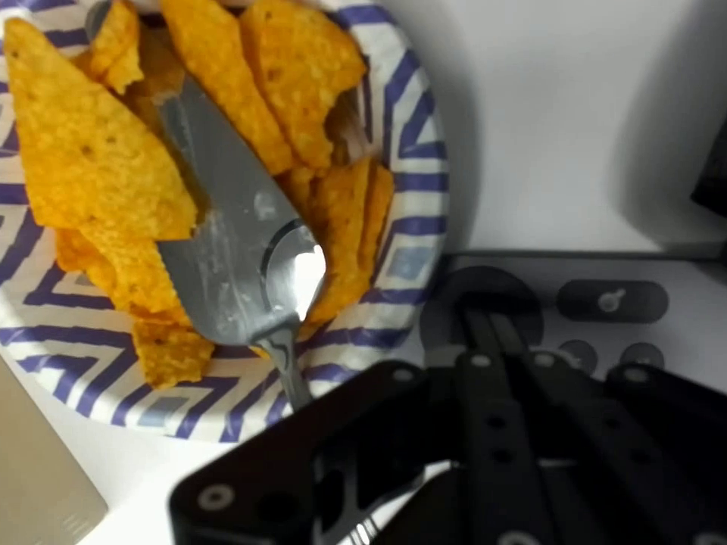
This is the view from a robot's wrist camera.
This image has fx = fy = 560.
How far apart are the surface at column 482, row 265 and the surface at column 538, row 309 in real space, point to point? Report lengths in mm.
approx. 22 mm
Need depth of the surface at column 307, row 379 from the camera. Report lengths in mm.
approx. 160 mm
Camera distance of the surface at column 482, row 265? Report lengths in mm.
approx. 176 mm
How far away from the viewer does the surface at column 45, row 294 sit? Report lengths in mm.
approx. 178 mm
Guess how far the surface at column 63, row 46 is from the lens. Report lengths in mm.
approx. 167 mm
